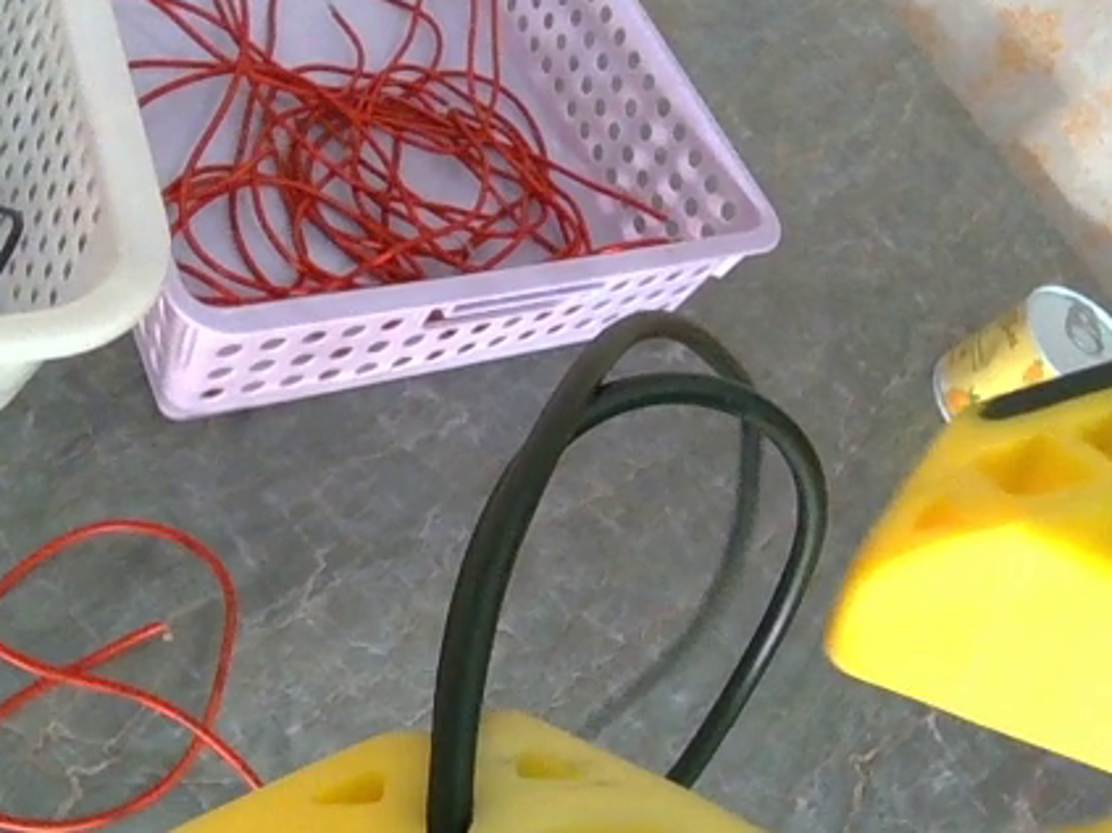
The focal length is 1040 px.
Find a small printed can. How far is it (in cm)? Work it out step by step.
Location: (1058, 332)
Endpoints: (933, 374), (1106, 313)
Size in pixels = √((1106 − 933)² + (374 − 313)²) = 183 px
Actual size ≈ 8.8 cm
Depth = focal length × actual size ÷ size in pixels = 1040 × 8.8 ÷ 183 = 50.0 cm
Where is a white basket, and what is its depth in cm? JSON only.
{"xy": [6, 82], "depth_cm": 35.5}
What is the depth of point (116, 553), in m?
0.339
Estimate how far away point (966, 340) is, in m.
0.538
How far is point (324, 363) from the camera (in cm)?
36.8
